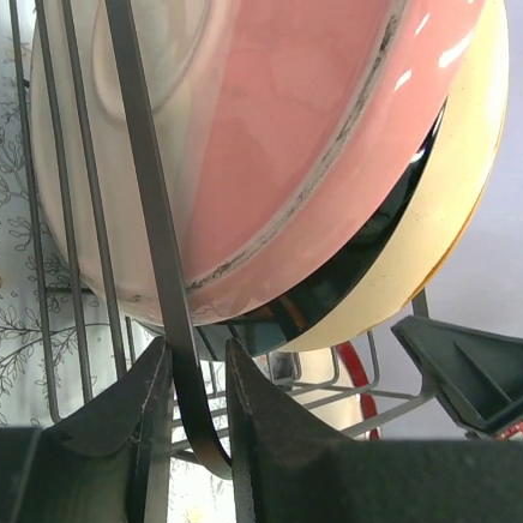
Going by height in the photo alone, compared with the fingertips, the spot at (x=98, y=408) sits lower.
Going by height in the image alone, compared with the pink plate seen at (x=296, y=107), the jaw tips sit lower.
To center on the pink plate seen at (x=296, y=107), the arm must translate right.
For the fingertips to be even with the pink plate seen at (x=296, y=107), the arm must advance 0.026 m.
